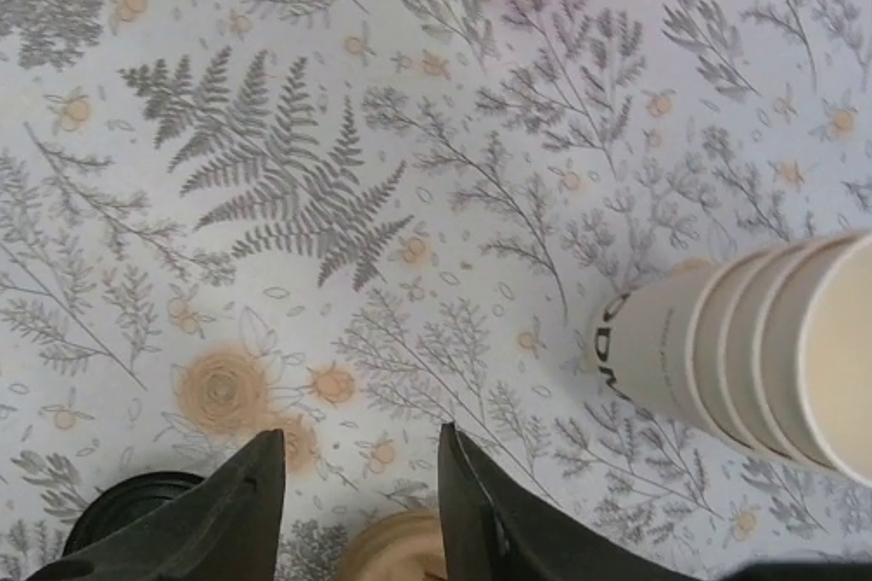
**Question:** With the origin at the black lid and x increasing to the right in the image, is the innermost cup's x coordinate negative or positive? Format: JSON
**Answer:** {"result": "positive"}

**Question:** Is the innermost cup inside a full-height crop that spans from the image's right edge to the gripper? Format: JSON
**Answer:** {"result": "yes"}

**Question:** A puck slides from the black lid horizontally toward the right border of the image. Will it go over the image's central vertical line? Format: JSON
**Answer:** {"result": "yes"}

